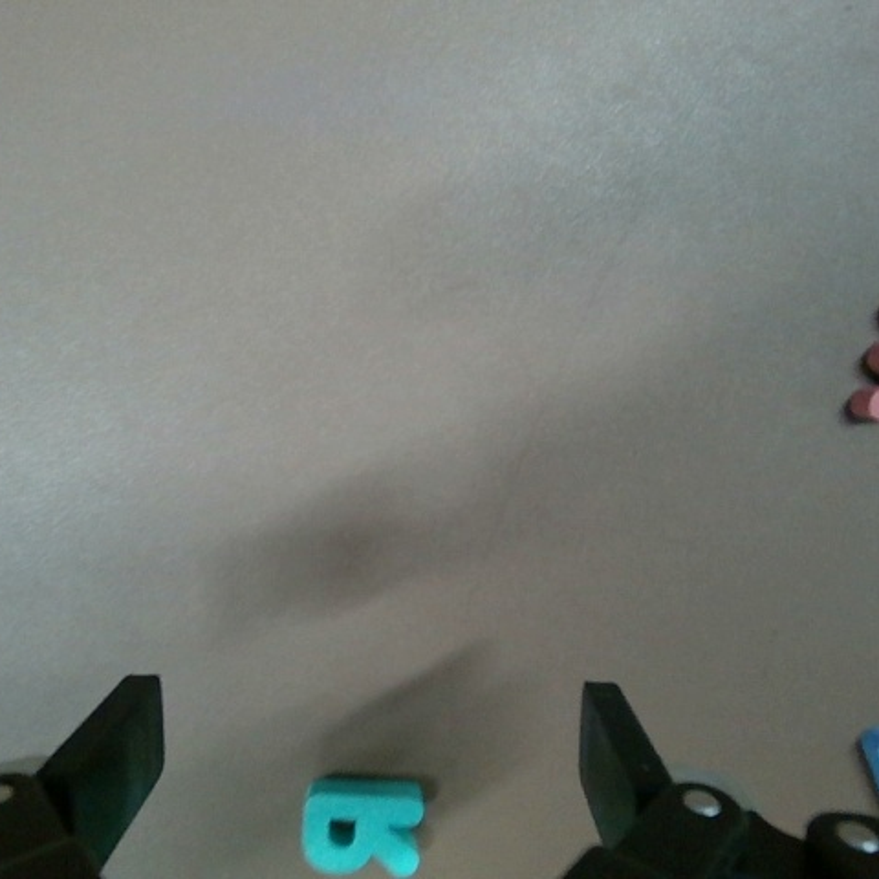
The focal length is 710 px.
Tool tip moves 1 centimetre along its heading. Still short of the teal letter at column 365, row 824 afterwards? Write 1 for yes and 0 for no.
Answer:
1
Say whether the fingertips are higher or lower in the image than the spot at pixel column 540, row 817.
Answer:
higher
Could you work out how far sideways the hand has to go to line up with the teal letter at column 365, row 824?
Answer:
0.5 centimetres to the left
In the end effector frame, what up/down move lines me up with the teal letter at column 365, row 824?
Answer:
4.9 centimetres down
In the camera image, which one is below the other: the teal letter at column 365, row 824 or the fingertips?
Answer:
the teal letter at column 365, row 824
